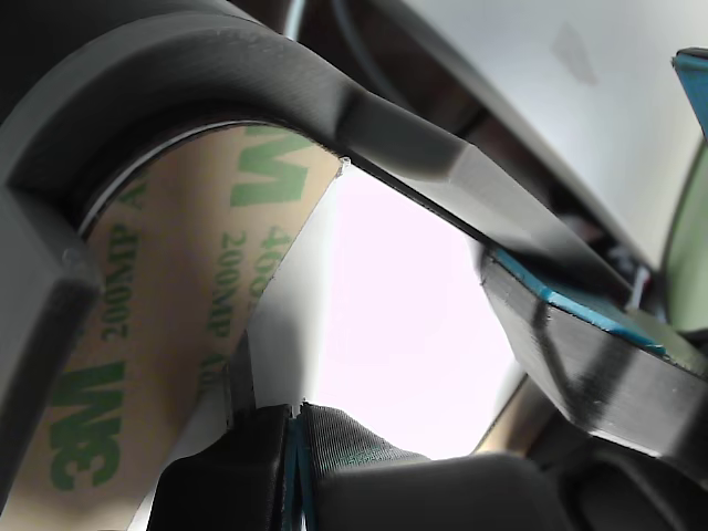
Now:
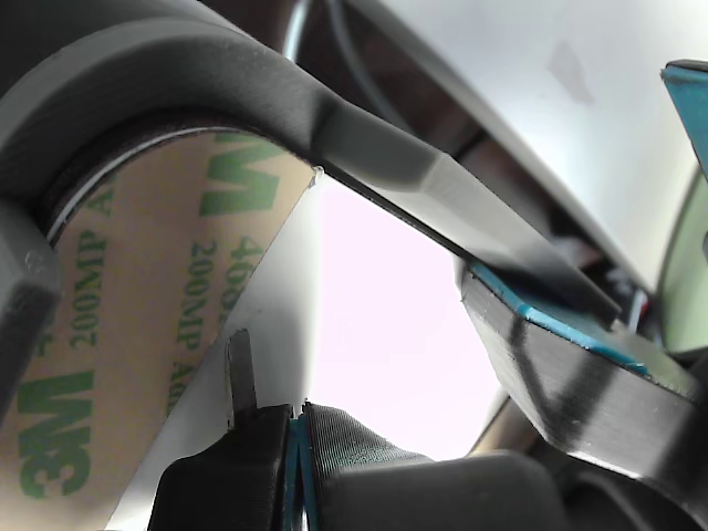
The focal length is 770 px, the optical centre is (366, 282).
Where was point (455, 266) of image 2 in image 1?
[472, 251]
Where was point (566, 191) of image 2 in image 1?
[570, 171]
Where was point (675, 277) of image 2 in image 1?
[679, 254]
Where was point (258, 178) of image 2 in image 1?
[287, 170]
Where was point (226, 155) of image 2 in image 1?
[256, 147]
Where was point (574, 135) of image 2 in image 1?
[578, 115]
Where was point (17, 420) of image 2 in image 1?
[50, 413]
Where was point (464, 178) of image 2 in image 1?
[489, 167]
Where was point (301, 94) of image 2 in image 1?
[326, 85]
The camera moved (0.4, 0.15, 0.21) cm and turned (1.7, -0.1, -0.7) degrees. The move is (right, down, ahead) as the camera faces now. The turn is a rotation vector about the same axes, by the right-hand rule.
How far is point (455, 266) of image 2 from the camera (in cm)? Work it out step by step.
Same point in image 1: (472, 251)
Lens distortion: small
With the camera's turn undone = (472, 251) rotated by (-1.7, 0.1, 0.7) degrees = (474, 275)
Parallax in x = 474 − 455 = 19 px
Pixels from centre = 474 − 366 = 108 px
Depth = (focal length × move right − pixels from centre × move ahead) / parallax = (770 × 0.4 − 108 × 0.21) / 19 = (308 − 22.68) / 19 = 285.32 / 19 = 15.0 cm
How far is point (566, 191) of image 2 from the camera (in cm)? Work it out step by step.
Same point in image 1: (570, 171)
Lens distortion: too large to triangulate
Estimated depth ≈ 39.0 cm
